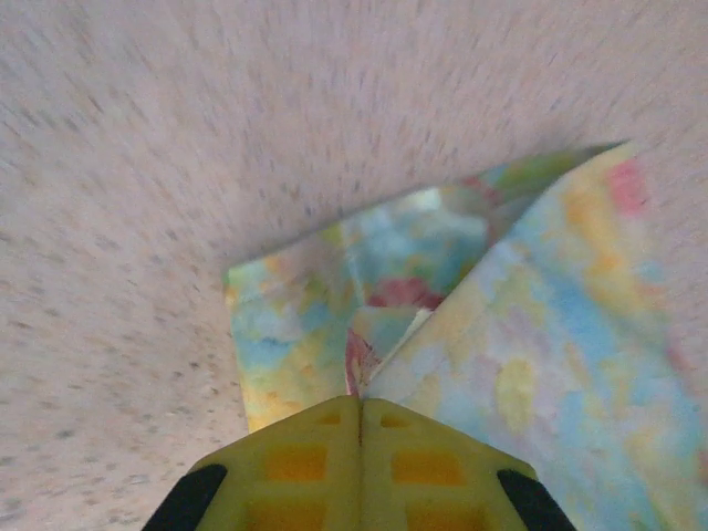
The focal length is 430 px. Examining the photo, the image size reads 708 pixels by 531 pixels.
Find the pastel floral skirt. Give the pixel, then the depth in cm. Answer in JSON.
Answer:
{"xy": [531, 332], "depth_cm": 22.7}

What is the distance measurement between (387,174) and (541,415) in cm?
15.1

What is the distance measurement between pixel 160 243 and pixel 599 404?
0.797ft

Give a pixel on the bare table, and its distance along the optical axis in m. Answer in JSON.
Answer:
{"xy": [166, 166], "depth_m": 0.168}

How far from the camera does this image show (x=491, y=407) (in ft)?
0.716

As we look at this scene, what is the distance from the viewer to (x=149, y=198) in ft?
0.544

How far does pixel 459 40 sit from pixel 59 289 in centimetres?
21.1

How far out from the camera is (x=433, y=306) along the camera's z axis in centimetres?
20.8

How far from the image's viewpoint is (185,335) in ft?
0.556

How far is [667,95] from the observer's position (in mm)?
270

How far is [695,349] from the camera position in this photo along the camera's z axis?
0.275 metres

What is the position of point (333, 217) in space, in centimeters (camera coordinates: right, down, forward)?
(-0.9, -2.1, 19.2)

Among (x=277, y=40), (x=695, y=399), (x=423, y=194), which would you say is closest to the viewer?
(x=277, y=40)

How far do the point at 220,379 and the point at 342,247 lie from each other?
0.075m

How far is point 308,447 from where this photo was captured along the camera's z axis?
0.232 feet

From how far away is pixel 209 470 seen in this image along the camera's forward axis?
63mm

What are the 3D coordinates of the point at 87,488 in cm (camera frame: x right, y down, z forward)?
(-9.8, 8.2, 15.7)

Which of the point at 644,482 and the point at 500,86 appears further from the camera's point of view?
the point at 644,482

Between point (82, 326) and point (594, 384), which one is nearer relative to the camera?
point (82, 326)
